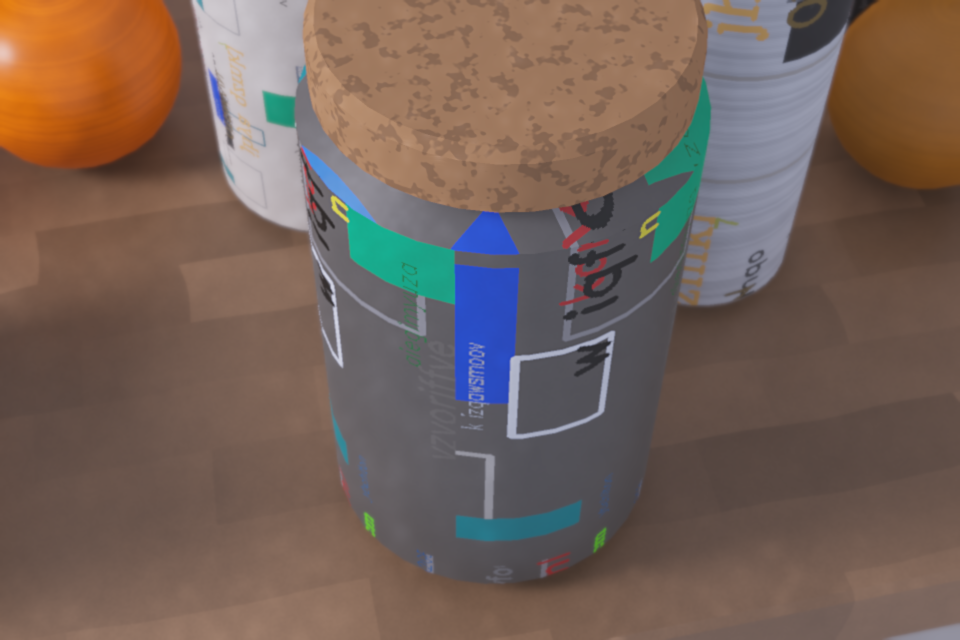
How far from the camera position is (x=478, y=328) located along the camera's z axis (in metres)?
0.248

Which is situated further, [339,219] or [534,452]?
[534,452]

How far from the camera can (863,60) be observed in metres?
0.380

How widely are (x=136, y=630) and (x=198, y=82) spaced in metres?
0.185

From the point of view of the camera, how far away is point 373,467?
0.303 m

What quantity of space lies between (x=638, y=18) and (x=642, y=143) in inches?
1.02

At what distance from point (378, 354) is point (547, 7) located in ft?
0.238

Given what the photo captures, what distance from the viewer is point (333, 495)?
0.343 metres

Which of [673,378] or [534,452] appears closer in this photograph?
[534,452]

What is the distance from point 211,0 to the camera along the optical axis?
0.340 meters

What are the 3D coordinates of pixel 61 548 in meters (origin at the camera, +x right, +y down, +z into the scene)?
(-0.099, 0.054, 0.333)

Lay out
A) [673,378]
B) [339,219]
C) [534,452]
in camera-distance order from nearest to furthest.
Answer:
1. [339,219]
2. [534,452]
3. [673,378]

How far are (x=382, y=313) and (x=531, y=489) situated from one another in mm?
58

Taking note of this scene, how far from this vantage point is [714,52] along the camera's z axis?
0.309 m

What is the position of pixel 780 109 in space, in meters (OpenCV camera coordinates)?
(0.069, -0.048, 0.323)

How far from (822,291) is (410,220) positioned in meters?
0.185

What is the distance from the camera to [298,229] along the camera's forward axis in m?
0.391

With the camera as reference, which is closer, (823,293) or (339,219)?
(339,219)

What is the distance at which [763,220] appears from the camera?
0.354m

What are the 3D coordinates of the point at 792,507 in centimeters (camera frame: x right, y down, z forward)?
(7.6, 4.6, 34.2)

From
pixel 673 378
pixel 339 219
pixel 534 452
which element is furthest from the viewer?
pixel 673 378

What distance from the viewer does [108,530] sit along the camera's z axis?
33.6cm
